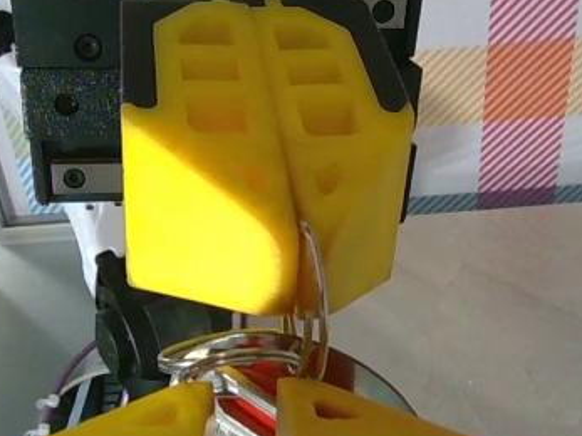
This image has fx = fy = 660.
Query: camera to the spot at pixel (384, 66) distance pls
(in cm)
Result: About 12.3cm.
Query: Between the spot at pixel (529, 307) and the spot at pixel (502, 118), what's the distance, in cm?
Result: About 23.5cm.
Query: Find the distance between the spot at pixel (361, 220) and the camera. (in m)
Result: About 0.099m.
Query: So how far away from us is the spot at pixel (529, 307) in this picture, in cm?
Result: About 58.0cm.
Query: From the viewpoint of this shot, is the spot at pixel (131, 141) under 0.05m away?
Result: No.
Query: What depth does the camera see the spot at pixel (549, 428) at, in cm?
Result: About 47.4cm.
